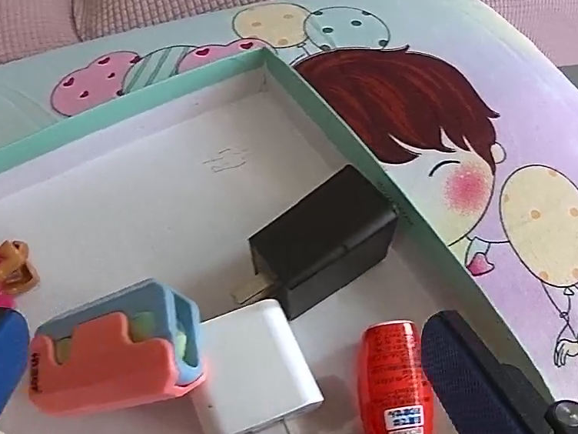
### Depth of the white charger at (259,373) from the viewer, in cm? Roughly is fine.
about 15 cm

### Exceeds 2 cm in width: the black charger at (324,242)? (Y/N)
Y

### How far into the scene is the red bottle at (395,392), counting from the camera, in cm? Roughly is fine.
about 14 cm

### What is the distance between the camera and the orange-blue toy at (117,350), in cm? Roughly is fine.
about 14 cm

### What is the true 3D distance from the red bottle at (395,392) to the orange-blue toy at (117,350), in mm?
about 96 mm

